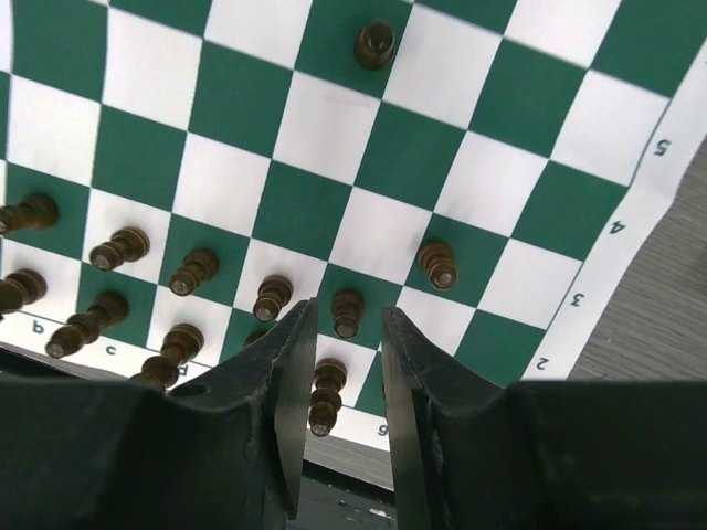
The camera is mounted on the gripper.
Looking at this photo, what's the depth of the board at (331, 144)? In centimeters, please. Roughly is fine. 18 centimeters
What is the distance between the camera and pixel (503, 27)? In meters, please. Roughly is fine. 0.16 meters
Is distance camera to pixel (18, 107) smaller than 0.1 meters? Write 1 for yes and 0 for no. 0
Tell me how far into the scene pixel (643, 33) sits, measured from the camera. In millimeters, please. 164 millimeters
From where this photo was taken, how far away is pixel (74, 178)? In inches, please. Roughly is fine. 7 inches
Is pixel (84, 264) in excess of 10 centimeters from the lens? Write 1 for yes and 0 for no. 1
